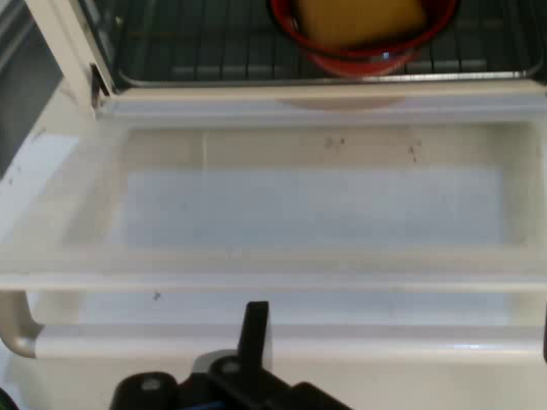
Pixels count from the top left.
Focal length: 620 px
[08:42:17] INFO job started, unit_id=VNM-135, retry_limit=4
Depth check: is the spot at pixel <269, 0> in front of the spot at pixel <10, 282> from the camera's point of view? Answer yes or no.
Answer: No
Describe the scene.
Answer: A pale, oven-like appliance has its door folded down, with a handle along the door's edge. Inside, a red bowl holding something yellow sits on a dark wire rack. Black mechanical parts show at the bottom of the view.
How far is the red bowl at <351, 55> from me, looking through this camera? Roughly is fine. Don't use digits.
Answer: Nineteen inches
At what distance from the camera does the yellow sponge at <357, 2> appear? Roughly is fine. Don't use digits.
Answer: Twenty inches
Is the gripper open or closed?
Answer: Can't tell from this view.
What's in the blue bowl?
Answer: The bowl is red; it holds something yellow.
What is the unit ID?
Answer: VNM-135
